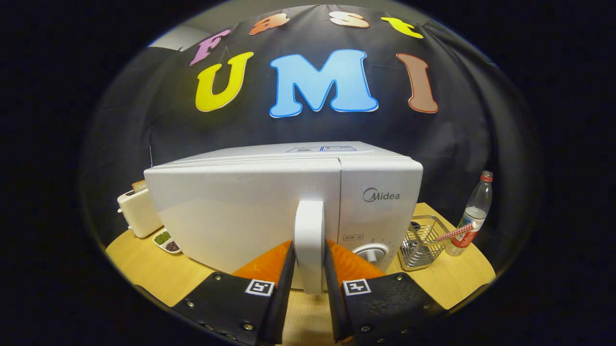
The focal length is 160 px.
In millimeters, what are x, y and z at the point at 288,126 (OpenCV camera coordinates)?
(-77, -197, 484)

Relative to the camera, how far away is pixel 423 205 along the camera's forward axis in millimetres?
450

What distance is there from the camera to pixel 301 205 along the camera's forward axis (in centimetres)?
11.2

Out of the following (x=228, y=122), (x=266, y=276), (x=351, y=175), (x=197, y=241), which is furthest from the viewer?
(x=228, y=122)

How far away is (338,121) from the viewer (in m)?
0.45

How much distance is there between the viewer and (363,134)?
450mm

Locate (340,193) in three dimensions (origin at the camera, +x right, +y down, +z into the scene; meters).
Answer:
(0.019, 0.012, 0.111)

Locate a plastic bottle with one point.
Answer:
[474, 214]

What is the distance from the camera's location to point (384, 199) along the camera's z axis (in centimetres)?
10.9

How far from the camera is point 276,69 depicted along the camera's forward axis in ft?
1.39

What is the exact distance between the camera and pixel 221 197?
122 millimetres

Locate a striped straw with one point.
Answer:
[455, 232]

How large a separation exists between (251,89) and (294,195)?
0.56 meters

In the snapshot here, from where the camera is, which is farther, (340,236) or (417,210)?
(417,210)

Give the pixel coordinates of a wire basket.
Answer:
[423, 240]

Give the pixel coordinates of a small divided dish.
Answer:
(167,241)

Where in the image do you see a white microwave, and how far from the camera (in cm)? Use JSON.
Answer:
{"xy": [250, 202], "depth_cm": 12.0}

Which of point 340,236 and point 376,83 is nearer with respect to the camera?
point 340,236

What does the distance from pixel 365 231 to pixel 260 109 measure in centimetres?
53.5

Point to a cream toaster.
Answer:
(138,211)

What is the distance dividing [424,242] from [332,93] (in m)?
0.50

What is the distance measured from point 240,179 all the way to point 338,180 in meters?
0.07

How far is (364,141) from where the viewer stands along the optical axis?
1.494ft
